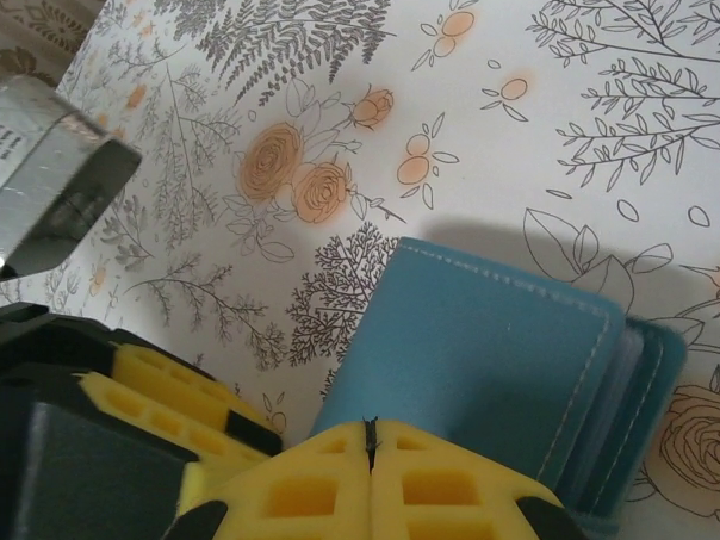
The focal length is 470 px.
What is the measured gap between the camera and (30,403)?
10.0 centimetres

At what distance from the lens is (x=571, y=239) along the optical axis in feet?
0.419

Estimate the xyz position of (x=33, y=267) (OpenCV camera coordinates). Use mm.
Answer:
(-85, -1, 122)

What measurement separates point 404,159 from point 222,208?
0.101 metres

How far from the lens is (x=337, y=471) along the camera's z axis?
0.071 metres

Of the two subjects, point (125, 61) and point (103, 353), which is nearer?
point (103, 353)

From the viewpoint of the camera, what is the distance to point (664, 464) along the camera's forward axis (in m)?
0.102

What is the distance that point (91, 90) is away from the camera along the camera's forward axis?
1.265 ft

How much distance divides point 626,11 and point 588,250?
0.252 ft

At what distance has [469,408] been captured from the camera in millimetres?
102

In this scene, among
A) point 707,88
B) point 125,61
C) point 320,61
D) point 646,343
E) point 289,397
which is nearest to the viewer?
point 646,343

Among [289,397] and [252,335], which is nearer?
[289,397]

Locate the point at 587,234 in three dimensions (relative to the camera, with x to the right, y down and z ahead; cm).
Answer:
(6.2, -1.0, 12.6)

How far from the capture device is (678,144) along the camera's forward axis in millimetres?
119

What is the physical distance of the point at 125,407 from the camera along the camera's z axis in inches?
4.70

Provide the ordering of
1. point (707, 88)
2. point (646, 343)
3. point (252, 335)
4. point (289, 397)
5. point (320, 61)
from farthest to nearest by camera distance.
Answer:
point (320, 61), point (252, 335), point (289, 397), point (707, 88), point (646, 343)

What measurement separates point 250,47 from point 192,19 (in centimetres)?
9.0

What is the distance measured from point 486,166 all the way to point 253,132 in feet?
0.424

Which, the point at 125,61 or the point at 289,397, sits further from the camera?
the point at 125,61

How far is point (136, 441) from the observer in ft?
0.344

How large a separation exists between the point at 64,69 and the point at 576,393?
587 mm

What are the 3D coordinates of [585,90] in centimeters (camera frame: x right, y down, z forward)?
(6.8, -5.4, 13.8)

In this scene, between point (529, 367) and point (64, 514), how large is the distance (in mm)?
106
